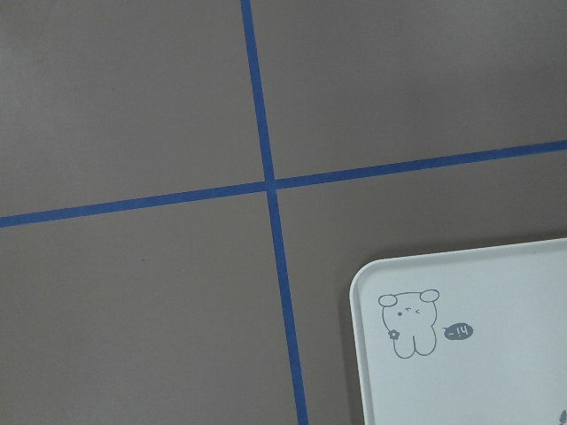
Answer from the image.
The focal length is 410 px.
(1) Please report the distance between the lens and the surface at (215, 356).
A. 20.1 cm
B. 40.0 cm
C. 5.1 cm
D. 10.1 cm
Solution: B
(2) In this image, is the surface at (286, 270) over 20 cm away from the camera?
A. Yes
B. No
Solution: A
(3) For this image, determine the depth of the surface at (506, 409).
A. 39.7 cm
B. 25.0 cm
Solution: A
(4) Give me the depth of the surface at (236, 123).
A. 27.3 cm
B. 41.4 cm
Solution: B
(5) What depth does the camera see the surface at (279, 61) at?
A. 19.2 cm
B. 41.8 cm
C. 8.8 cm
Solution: B
